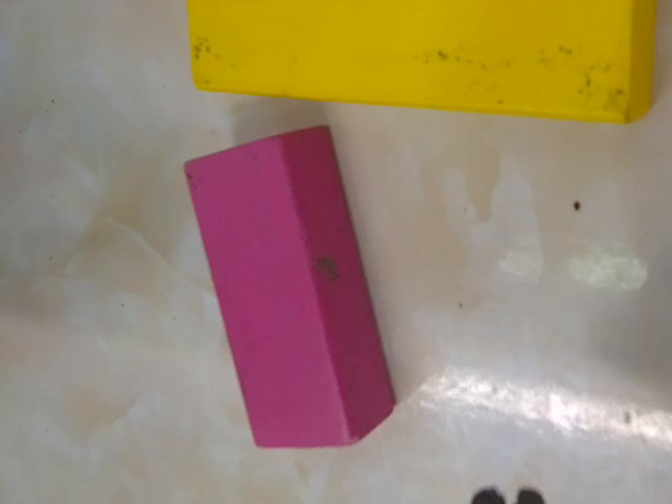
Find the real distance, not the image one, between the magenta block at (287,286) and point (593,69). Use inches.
Close to 3.0 in.
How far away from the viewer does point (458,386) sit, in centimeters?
Looks like 13.9 cm.
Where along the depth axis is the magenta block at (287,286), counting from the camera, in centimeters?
The depth is 14.2 cm.
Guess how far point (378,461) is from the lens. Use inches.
The camera is 6.2 in from point (378,461).
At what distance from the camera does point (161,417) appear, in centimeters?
It's roughly 20.4 cm from the lens.
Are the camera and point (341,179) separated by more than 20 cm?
no
